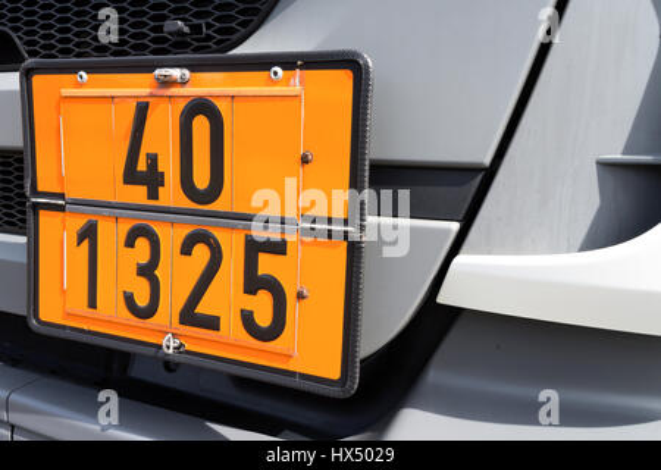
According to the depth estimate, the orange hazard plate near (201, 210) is 84.2 centimetres from the camera.
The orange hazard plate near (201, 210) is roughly 38.1 centimetres across.
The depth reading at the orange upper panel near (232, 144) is 82.1 centimetres.
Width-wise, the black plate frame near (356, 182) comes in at 41.1 centimetres.
